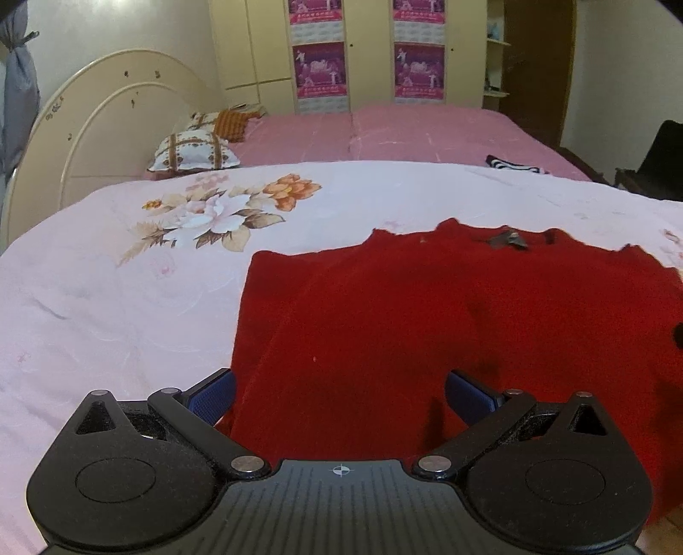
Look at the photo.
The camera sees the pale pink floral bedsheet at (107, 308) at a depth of 23.9 centimeters.
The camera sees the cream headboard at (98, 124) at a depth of 84.1 centimeters.
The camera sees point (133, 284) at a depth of 26.0 centimeters.
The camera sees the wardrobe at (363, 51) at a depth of 180.2 centimeters.
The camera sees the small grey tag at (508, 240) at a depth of 26.5 centimeters.
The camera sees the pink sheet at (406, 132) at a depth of 118.9 centimeters.
